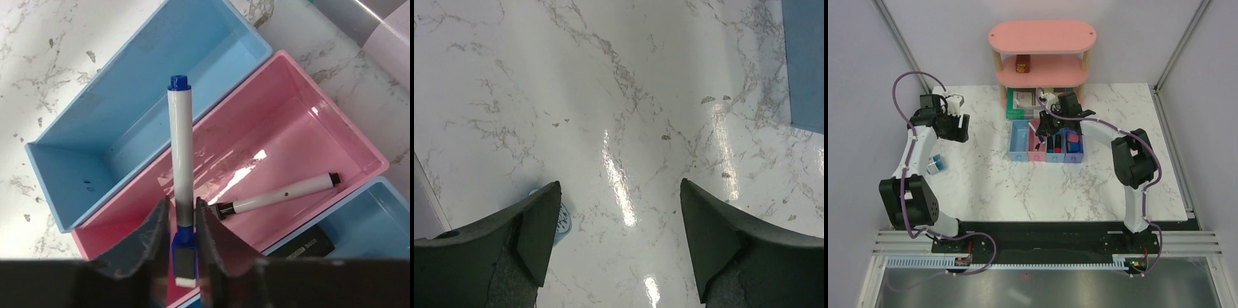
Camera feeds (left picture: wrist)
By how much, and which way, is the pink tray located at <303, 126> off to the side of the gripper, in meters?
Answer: 0.083 meters right
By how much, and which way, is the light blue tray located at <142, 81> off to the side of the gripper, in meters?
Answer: 0.030 meters left
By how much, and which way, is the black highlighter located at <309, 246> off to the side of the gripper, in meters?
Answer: 0.080 meters right
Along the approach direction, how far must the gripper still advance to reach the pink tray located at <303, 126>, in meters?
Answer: About 0.074 meters
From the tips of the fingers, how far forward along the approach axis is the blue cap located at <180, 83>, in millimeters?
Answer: About 15 millimeters
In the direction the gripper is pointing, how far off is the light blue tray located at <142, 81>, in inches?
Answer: About 4.4 inches
